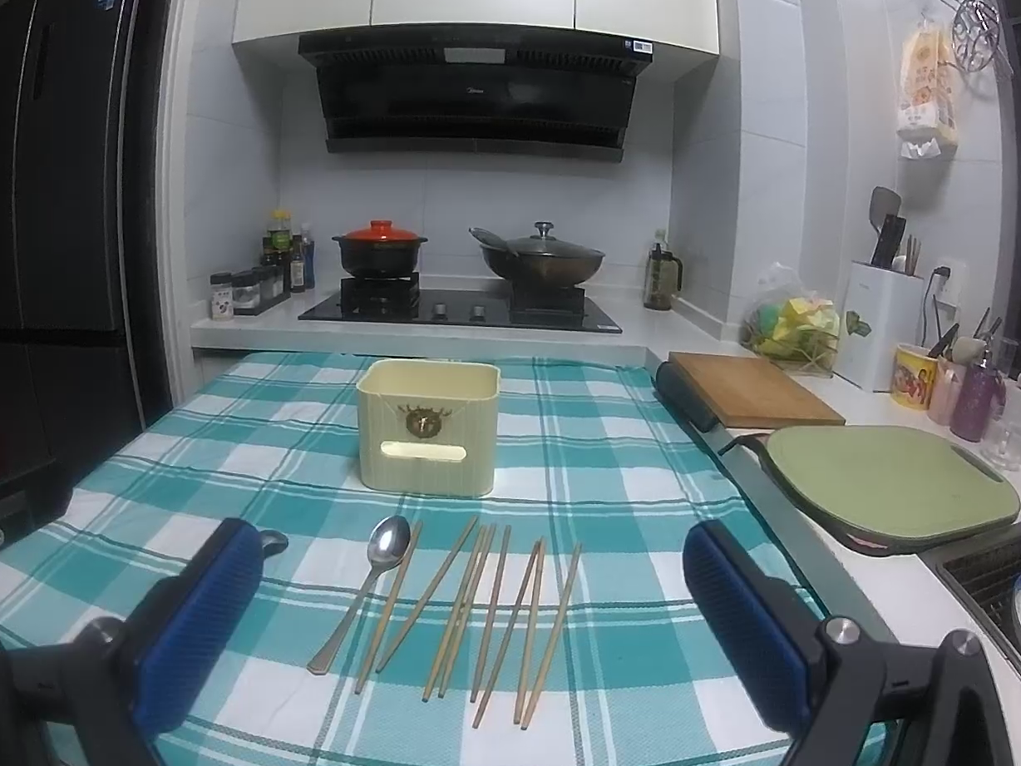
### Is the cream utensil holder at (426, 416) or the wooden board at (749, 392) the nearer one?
Looks like the cream utensil holder.

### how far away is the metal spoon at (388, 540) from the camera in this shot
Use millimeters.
Roughly 471 millimeters from the viewpoint.

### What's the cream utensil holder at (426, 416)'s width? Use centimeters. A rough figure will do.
It measures about 15 centimeters.

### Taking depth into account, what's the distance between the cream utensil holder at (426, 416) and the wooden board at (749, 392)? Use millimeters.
Estimated: 511 millimeters.

